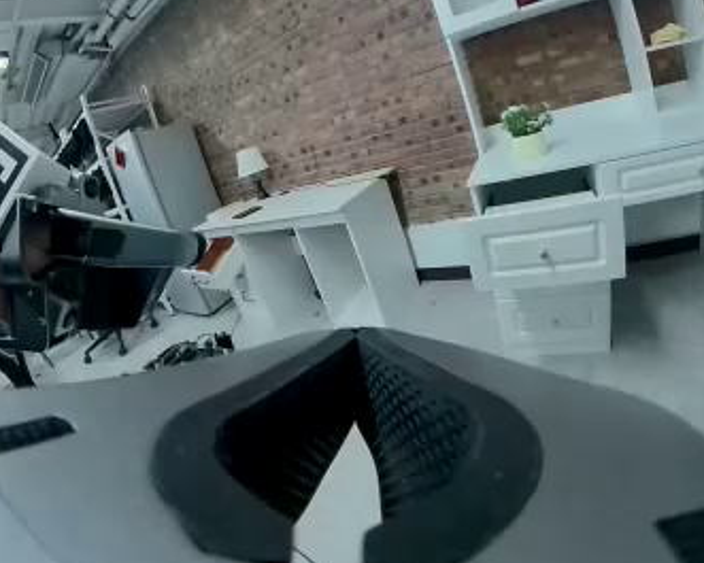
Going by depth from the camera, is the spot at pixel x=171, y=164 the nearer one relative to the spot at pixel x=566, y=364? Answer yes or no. no
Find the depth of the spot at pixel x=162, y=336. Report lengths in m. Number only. 2.42
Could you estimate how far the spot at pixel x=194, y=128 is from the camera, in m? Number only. 2.30
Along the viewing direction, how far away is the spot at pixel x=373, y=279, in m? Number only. 1.52
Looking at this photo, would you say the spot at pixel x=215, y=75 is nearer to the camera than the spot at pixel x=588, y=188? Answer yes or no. no
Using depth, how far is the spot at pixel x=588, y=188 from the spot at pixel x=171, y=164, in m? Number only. 2.57
